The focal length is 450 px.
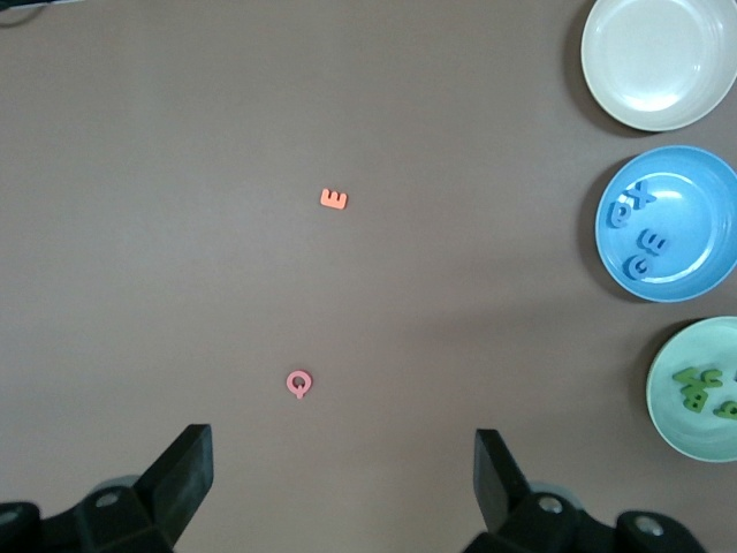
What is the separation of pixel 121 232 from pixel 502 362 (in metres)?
0.54

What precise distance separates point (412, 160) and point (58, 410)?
1.952 ft

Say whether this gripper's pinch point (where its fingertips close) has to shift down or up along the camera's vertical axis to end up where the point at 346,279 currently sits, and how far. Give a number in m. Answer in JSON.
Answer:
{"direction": "up", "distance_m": 0.065}

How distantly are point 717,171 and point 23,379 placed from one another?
961 mm

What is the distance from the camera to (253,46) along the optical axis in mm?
568

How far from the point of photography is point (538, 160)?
0.58 metres

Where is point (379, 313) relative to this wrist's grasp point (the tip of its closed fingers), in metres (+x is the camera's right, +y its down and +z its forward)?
(0.020, -0.019, 0.436)

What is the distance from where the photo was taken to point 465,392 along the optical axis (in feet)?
2.00

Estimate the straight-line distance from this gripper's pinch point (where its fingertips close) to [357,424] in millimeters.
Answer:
471

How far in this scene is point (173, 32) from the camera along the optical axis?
56.7cm

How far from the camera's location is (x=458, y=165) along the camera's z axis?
1.909ft

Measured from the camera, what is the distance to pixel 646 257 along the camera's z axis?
584mm

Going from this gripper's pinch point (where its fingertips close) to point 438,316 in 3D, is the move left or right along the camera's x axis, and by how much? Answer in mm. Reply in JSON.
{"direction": "right", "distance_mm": 99}

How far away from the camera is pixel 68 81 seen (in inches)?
22.55

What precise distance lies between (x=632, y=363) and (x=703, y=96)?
14.03 inches

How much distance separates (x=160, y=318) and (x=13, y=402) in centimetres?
24.2

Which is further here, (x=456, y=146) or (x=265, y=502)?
(x=265, y=502)

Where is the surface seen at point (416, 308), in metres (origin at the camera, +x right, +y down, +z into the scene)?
(0.059, 0.036, 0.600)

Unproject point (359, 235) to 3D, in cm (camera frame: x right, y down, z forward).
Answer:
(-1.6, -6.1, 59.0)

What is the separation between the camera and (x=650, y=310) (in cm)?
60.0

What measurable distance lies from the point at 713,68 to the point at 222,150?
2.085 ft

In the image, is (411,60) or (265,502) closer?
(411,60)

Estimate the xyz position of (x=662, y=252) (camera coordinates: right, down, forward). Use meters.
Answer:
(0.382, -0.038, 0.582)

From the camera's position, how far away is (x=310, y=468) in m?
0.62
